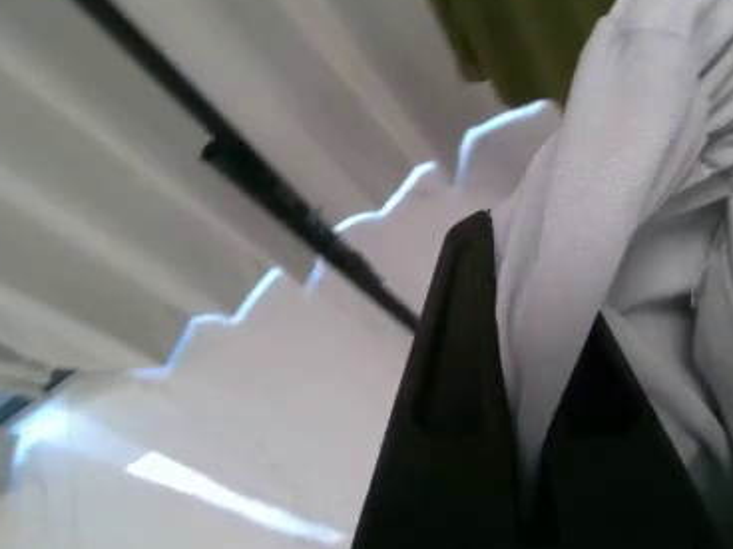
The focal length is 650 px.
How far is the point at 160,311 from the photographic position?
155.6 cm

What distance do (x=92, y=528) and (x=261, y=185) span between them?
119.3cm

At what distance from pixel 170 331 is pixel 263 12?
80.3 cm

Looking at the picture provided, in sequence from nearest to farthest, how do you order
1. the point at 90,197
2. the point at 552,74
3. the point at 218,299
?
1. the point at 552,74
2. the point at 90,197
3. the point at 218,299

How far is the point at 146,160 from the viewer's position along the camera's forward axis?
48.56 inches

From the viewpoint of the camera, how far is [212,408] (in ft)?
4.85

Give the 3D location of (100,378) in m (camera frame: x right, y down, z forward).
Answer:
(-0.658, 0.261, 1.706)

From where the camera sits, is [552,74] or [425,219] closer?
[552,74]

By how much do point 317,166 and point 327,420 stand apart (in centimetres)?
52.9

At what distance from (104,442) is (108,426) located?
37 millimetres

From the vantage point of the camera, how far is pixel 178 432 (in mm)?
1495

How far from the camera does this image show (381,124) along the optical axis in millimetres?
1382

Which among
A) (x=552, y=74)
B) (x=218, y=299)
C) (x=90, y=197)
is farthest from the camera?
(x=218, y=299)

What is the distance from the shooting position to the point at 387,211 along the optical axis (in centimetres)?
151.5

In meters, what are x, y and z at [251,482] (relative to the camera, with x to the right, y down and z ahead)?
(-0.222, 0.414, 1.331)

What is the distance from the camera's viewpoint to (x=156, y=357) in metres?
1.59

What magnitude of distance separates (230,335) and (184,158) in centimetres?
46.9

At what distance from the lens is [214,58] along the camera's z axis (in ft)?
3.79

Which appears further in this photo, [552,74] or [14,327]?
[14,327]

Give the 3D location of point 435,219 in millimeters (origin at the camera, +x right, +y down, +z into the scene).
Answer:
(157, -122, 1430)

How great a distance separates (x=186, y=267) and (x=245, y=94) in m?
0.43

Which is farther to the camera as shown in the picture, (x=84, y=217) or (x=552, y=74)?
(x=84, y=217)

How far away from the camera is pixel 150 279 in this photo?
146.1 centimetres
